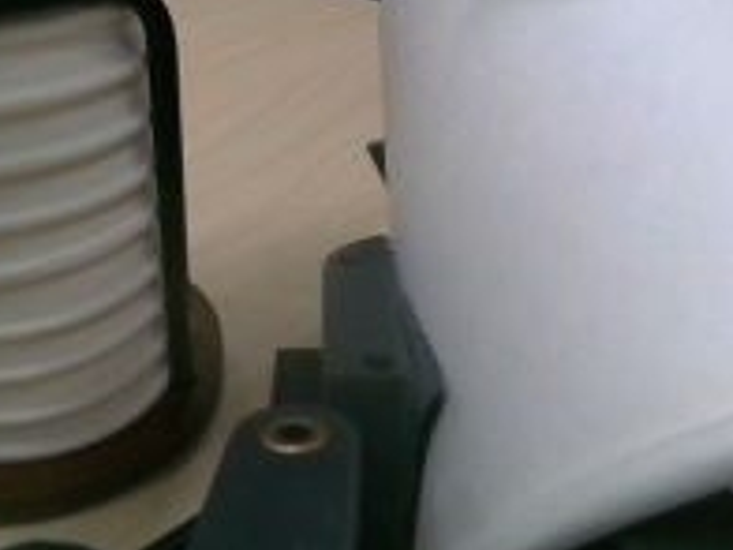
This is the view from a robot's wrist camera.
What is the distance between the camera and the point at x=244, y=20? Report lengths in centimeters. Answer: It's roughly 51.4 cm from the lens.
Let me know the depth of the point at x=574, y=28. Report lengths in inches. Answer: 3.4 in, roughly.
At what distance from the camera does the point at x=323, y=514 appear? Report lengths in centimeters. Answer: Looks like 6.2 cm.
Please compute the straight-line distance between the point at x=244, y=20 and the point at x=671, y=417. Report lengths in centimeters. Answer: Roughly 49.5 cm in a straight line.
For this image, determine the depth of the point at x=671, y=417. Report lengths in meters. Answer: 0.062 m, roughly.
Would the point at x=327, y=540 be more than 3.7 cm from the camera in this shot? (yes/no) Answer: yes
